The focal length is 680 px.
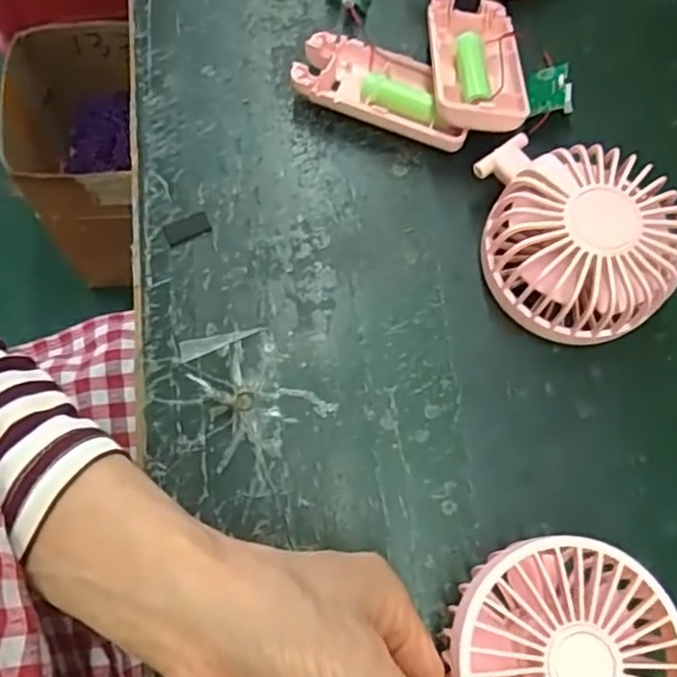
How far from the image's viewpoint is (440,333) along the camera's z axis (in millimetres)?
329

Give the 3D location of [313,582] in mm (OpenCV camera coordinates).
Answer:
(-9, 82, 228)

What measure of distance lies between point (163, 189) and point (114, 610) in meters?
0.21

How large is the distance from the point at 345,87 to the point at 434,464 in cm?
20.8

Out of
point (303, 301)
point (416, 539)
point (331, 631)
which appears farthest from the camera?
point (303, 301)

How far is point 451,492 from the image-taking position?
0.31 meters

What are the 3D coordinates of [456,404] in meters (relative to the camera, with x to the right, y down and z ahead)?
(0.055, 0.031, 0.319)

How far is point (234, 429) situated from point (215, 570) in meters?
0.10

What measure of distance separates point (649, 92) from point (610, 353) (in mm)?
154

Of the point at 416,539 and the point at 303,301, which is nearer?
the point at 416,539

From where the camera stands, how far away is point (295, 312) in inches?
13.07

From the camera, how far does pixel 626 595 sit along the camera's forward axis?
255 millimetres

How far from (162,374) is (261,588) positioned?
13.3 centimetres

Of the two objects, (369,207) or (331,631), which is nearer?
(331,631)

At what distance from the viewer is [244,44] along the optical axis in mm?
378

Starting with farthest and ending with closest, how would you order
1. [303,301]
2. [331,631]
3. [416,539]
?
[303,301] → [416,539] → [331,631]

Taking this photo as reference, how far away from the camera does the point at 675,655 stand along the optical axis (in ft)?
0.82

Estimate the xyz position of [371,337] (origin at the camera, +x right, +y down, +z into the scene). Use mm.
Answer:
(16, -1, 328)

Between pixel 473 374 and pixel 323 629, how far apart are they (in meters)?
0.15

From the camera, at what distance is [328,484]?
307 millimetres

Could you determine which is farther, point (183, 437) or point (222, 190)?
point (222, 190)

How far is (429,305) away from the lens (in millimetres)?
333

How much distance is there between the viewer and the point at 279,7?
38.3cm
